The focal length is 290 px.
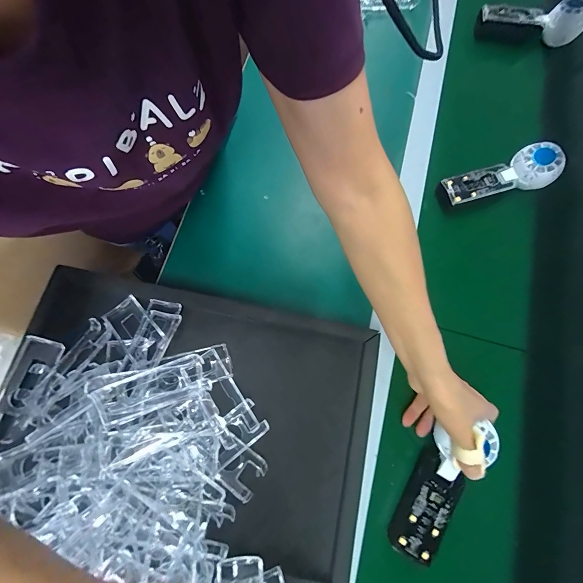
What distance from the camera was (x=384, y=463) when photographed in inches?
14.12

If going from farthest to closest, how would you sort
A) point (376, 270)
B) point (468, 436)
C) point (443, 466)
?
point (443, 466) > point (468, 436) > point (376, 270)

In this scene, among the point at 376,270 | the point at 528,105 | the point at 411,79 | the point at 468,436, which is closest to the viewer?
the point at 376,270

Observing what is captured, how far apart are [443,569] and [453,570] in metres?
0.011

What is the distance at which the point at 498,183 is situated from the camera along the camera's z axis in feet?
1.414

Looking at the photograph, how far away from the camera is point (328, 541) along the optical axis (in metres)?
0.308

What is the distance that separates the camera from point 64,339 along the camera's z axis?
1.169 feet

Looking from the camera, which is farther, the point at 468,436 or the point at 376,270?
the point at 468,436

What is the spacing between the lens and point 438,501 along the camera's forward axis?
324 mm

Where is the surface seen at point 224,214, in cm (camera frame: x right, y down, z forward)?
(-10.3, -11.8, 44.7)

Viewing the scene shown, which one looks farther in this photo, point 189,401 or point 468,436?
point 189,401

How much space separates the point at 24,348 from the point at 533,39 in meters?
0.968

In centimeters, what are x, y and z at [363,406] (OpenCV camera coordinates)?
(8.5, 13.7, 34.7)

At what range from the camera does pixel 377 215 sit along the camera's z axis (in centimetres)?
25.0

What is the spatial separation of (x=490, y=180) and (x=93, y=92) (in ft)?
1.619

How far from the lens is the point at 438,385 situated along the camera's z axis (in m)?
0.280

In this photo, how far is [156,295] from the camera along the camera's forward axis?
383 mm

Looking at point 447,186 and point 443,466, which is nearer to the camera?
point 443,466

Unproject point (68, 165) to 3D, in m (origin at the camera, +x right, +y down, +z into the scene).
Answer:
(-0.130, -0.073, 0.170)

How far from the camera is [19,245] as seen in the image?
403 mm

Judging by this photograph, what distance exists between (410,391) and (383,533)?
21.2cm

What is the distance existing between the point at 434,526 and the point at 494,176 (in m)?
0.467

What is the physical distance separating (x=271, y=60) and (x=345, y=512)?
41.1cm
